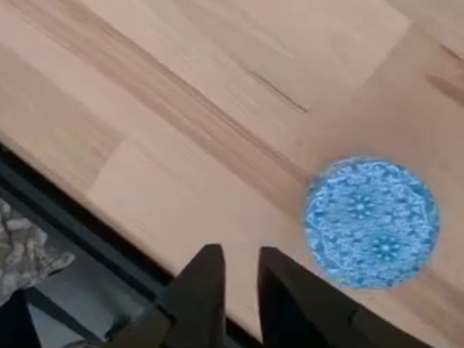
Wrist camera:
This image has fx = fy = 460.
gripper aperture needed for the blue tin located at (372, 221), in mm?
Somewhere near 60 mm.
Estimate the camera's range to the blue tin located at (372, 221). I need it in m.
It's about 0.212 m away.
